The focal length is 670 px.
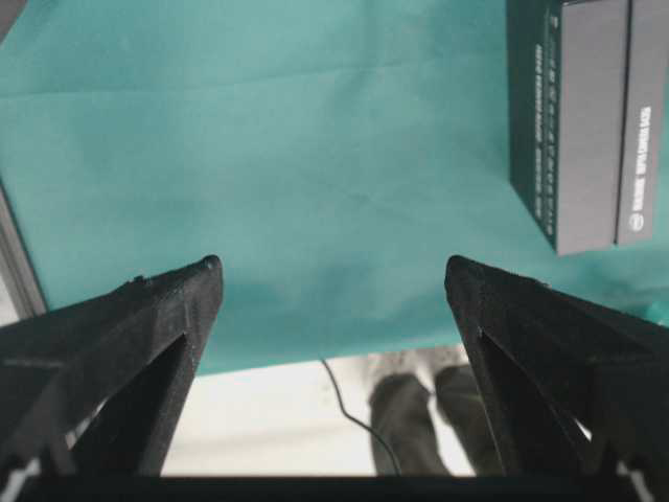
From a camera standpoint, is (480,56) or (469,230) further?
(469,230)

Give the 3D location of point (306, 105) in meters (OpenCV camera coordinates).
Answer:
(-0.011, -0.086, 0.409)

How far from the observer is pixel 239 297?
1.580 feet

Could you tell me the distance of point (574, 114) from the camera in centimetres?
32.8

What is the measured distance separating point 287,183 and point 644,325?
1.125 feet

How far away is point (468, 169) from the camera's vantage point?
44.4 cm

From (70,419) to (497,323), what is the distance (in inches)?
2.98

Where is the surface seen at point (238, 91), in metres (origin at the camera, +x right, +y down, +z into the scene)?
(-0.051, -0.093, 0.400)

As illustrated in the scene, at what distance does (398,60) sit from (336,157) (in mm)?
73

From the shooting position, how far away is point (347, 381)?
57.01 inches

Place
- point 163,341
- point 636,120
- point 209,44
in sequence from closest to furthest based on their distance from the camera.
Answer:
point 163,341 → point 636,120 → point 209,44

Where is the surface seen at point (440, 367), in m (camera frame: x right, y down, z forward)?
(0.244, 0.255, 1.393)

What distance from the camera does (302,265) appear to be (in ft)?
1.549

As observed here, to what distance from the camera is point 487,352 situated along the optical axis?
0.456 feet

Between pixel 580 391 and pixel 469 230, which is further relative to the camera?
pixel 469 230

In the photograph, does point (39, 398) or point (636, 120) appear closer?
point (39, 398)

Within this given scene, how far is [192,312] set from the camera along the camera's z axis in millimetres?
147

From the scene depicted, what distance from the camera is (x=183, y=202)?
17.15 inches

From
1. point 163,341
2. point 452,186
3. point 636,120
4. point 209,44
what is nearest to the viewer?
point 163,341

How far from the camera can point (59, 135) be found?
0.402 metres

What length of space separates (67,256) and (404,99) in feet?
0.806

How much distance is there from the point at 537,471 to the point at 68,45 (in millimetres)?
349

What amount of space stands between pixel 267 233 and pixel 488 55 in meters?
0.183
